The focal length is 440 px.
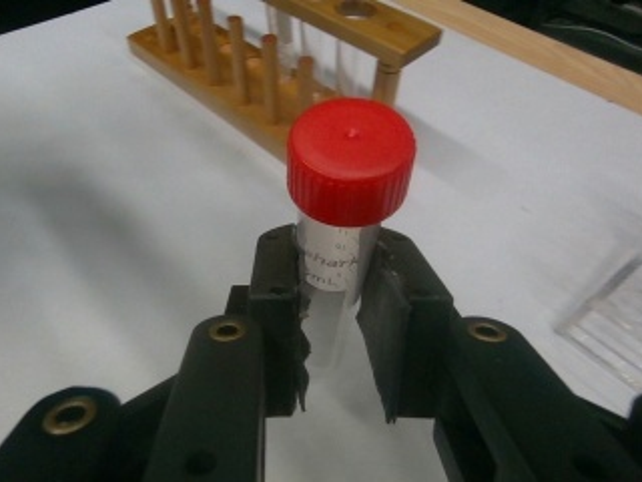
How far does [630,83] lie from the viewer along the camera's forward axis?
401 millimetres

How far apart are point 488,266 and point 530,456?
20.8 centimetres

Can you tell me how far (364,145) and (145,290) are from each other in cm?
18.8

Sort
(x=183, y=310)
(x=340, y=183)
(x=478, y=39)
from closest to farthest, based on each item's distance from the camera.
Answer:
1. (x=340, y=183)
2. (x=183, y=310)
3. (x=478, y=39)

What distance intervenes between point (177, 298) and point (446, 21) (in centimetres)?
40.3

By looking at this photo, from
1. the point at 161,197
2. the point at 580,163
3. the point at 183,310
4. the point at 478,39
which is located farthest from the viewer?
the point at 478,39

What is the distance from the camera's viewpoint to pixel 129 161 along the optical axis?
0.279m

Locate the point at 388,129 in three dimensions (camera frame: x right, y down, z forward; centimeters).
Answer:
(1.0, -1.7, 6.9)

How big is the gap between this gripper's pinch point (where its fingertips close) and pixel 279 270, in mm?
32

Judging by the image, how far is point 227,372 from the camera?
0.198 feet

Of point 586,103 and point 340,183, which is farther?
point 586,103

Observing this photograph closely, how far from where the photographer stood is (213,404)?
54 mm

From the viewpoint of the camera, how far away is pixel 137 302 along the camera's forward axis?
21.7 centimetres

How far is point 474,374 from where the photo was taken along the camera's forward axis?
0.063 metres

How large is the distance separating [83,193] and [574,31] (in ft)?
6.338

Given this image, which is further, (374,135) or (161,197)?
(161,197)

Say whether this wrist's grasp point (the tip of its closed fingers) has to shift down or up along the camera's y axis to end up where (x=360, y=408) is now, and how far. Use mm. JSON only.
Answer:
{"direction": "down", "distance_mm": 67}

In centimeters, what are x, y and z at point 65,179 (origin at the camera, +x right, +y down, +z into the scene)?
(-16.3, -3.9, 26.6)

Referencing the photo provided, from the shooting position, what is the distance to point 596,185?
290 mm

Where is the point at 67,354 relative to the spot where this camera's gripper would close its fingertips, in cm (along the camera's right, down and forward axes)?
(-12.0, 4.7, 8.5)

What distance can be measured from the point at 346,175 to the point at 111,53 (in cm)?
37.9

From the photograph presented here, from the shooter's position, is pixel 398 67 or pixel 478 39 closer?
pixel 398 67

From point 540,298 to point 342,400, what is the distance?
0.392 ft

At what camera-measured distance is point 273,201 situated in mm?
265

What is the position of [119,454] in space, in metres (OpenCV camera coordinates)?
(-0.027, 0.028, 0.056)

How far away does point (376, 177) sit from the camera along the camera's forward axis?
6.4cm

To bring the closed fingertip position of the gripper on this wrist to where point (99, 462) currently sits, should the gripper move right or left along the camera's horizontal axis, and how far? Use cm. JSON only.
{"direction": "left", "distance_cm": 2.7}
